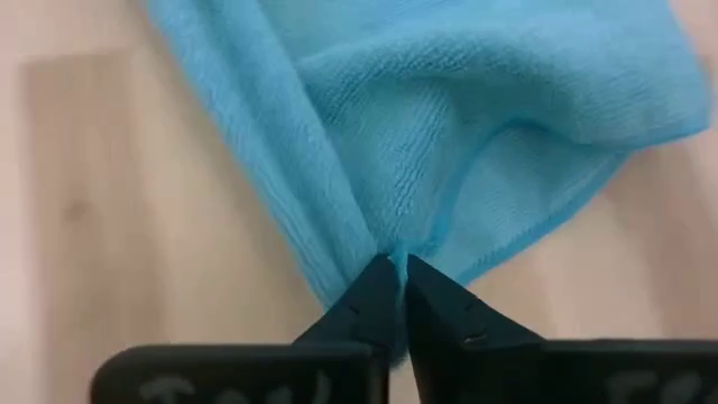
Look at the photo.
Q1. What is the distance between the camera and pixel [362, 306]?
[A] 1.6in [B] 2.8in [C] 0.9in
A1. B

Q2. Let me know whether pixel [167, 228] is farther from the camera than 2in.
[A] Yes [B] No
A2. A

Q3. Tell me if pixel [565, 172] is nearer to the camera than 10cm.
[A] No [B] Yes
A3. A

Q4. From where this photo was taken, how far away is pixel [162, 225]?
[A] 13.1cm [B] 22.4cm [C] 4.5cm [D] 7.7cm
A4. A

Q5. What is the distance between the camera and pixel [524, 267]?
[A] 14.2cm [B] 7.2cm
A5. A

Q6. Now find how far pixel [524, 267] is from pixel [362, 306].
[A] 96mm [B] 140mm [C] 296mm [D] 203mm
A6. A

